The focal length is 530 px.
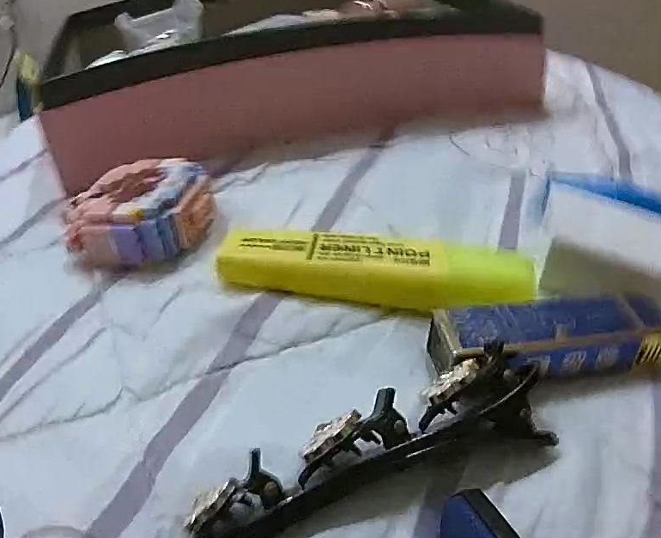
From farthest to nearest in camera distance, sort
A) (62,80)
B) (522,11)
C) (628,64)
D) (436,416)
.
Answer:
(628,64), (522,11), (62,80), (436,416)

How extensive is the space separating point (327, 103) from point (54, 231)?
0.142 m

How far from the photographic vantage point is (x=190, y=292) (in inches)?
6.59

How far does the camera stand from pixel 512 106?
0.956ft

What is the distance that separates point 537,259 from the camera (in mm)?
181

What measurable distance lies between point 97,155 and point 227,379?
145 mm

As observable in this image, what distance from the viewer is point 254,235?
17.4cm

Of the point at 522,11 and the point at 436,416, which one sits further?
the point at 522,11

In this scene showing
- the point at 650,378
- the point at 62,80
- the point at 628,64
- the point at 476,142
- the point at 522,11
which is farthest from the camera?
the point at 628,64

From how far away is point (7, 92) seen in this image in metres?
1.123

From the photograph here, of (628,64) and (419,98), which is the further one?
(628,64)

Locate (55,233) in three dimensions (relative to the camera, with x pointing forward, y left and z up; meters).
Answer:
(0.202, 0.115, 0.018)

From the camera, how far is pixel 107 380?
0.138 m

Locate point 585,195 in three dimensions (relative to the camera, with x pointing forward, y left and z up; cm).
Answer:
(18.1, -9.6, 3.0)

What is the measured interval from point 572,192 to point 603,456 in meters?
0.100

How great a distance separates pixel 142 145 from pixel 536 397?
196 mm

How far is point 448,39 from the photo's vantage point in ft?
0.839

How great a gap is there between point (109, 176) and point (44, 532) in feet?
0.450

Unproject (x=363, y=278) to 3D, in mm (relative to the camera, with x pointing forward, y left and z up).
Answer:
(159, -10, -3)

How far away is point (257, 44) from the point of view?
0.226 m

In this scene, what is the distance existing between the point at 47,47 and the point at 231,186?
122.0cm

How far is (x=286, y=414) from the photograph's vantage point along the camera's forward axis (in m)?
0.129

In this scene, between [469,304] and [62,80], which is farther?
[62,80]
